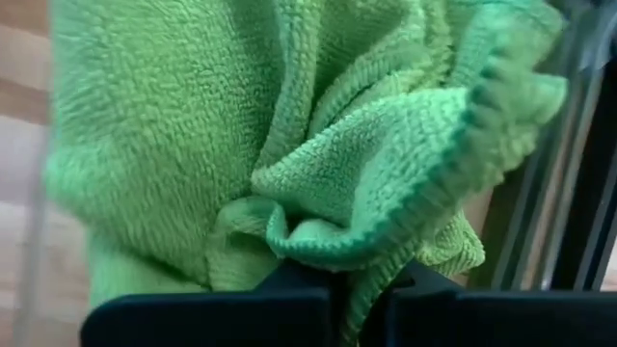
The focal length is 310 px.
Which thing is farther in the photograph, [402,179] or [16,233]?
[16,233]

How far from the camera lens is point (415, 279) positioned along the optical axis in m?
0.06

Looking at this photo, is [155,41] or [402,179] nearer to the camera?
[402,179]

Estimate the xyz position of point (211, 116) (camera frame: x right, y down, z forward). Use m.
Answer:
(-0.033, -0.019, 0.100)

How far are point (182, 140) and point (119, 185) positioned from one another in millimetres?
23

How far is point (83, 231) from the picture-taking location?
0.567 feet

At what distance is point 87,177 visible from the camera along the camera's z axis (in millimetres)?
92

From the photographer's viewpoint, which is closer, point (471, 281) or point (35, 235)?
point (35, 235)

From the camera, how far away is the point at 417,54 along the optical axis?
0.10 m

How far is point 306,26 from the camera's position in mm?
92

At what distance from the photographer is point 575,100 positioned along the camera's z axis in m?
0.20

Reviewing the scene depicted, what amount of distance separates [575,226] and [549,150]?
55mm

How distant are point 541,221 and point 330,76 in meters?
0.19

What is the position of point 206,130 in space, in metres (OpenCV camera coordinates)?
(-0.034, -0.014, 0.099)

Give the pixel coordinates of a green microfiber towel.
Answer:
[318,165]

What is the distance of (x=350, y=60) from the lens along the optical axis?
0.10m

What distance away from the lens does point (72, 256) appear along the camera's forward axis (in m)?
0.17

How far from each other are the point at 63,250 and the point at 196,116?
14.1cm
